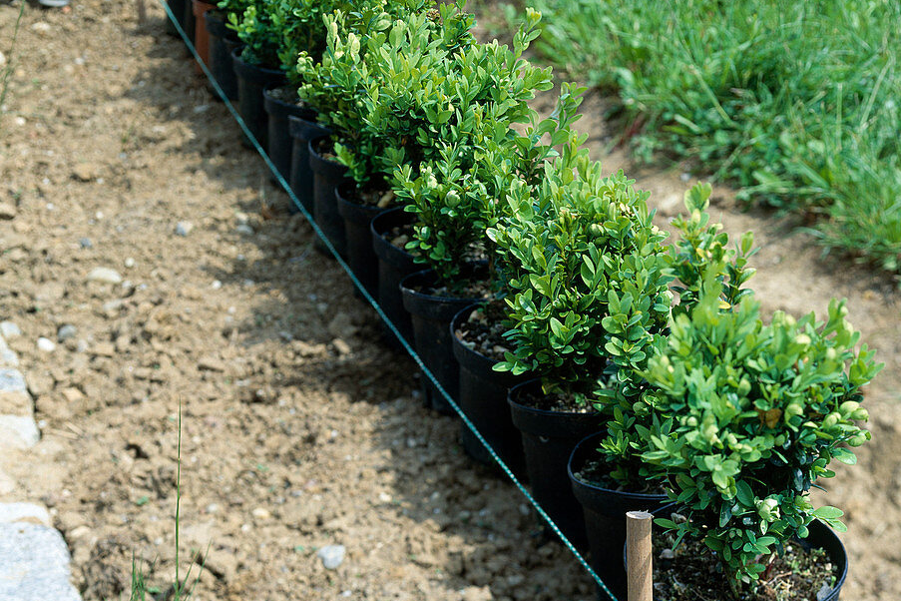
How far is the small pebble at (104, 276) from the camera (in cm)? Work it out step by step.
Edge pixels: (87, 274), (122, 280)
True size ≈ 14.6 cm
Size in the image = √((122 − 87)² + (280 − 274)²) = 36 px
Focal length ≈ 930 px
Distance = focal length × true size ÷ size in the image = 930 × 14.6 ÷ 36 = 377.2 cm
